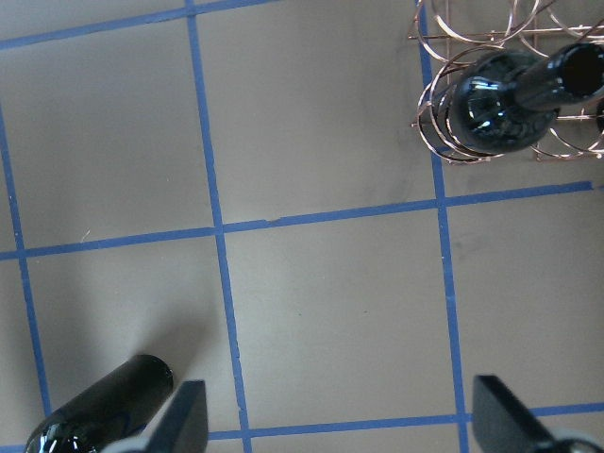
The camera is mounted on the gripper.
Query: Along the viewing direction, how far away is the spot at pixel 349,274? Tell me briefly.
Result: 479 mm from the camera.
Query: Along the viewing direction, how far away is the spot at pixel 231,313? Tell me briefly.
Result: 495 mm from the camera.
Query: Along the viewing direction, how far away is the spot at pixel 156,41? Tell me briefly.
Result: 475 mm from the camera.
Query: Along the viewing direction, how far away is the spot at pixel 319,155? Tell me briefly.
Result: 471 mm from the camera.
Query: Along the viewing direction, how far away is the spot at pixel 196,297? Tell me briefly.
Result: 497 mm from the camera.
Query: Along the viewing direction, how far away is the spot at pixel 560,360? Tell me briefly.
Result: 468 mm from the camera.
